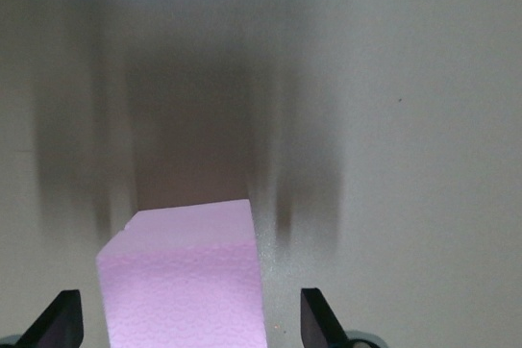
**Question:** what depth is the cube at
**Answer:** About 13.6 cm

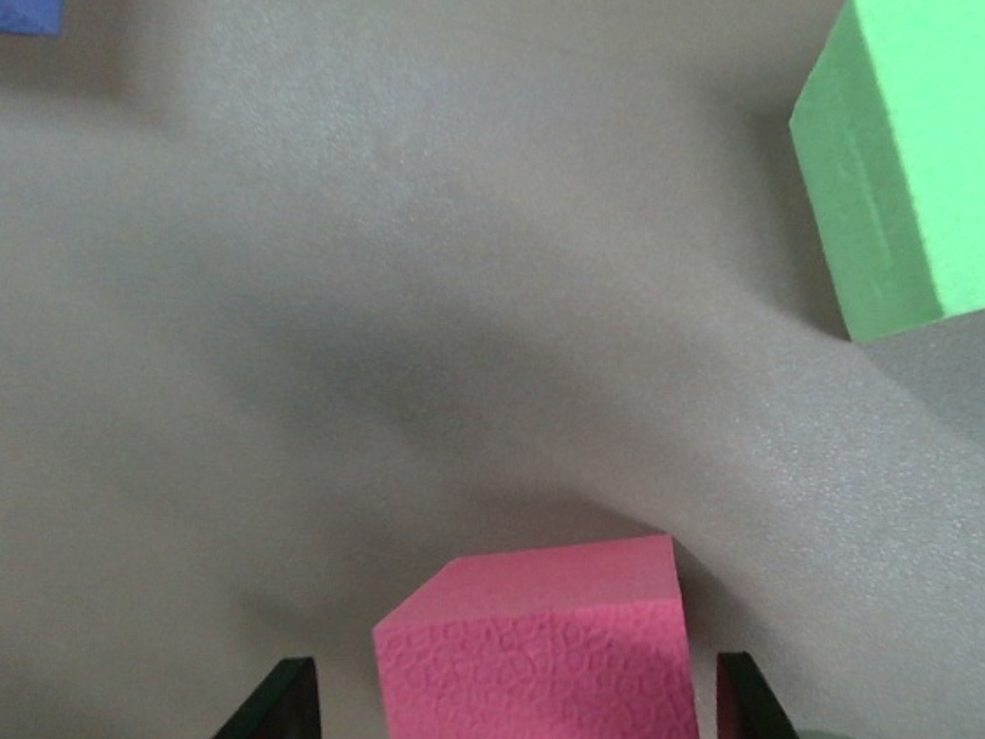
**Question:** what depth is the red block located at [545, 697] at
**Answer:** About 12.6 cm

